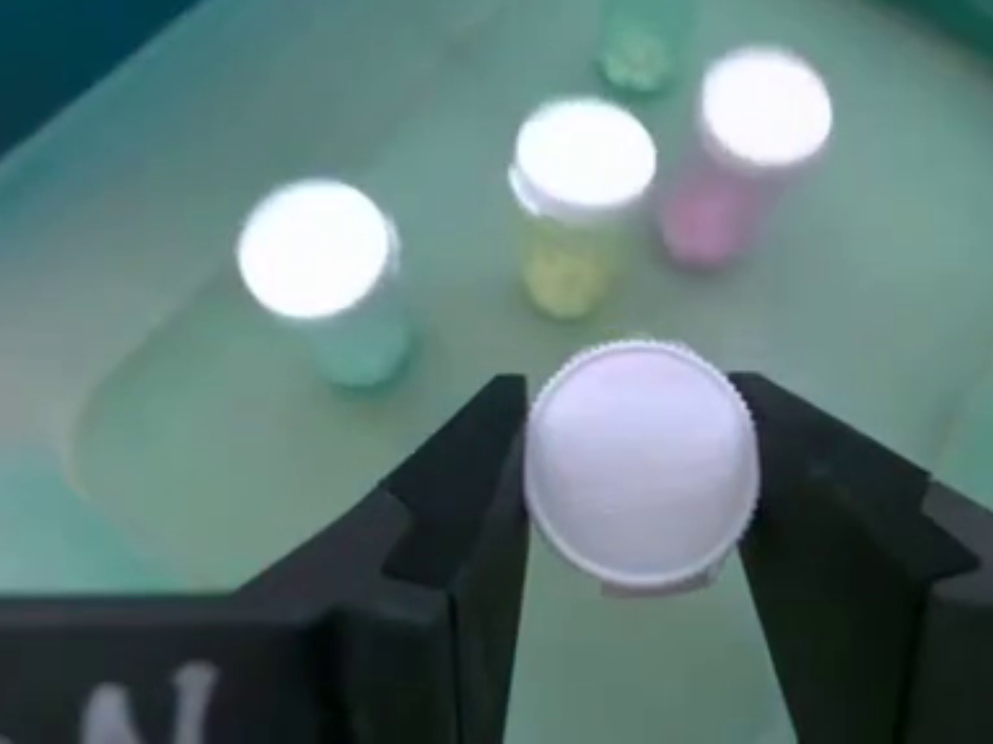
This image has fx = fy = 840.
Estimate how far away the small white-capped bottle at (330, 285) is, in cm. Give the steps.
Real size ≈ 2.4 cm
Opposite edges: (289, 323), (393, 229)
Size in the image = √((393 - 289)² + (323 - 229)²) = 140 px
Depth = focal length · real size / size in the image = 840 · 2.4 / 140 = 14.4 cm
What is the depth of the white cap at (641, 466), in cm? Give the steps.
Real size ≈ 2.7 cm
Opposite edges: (641, 343), (641, 592)
Size in the image = 592 - 343 = 249 px
Depth = focal length · real size / size in the image = 840 · 2.7 / 249 = 9.1 cm
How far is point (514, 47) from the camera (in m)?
0.228
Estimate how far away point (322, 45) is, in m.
0.226
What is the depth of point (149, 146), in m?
0.213
